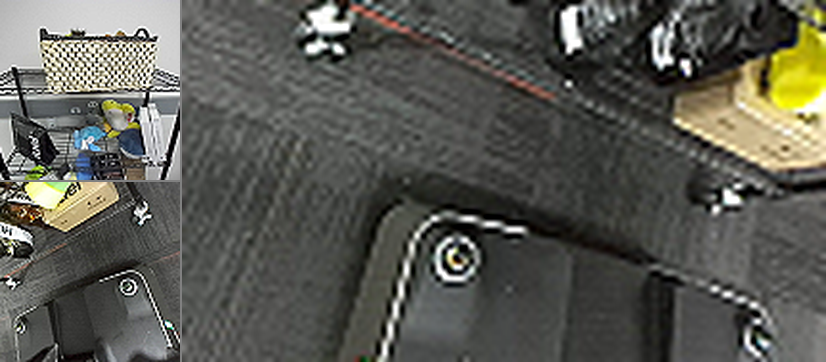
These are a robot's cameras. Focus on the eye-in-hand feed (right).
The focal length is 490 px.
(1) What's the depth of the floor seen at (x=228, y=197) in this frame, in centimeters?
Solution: 74.8 cm.
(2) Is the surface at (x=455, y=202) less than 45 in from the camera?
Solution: yes
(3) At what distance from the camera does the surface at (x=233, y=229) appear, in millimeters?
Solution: Its depth is about 746 mm.
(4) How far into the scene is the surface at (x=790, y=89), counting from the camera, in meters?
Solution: It's roughly 0.702 m from the lens.
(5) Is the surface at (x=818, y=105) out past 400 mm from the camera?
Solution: yes
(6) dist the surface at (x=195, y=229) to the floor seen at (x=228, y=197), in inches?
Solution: About 2.4 in.
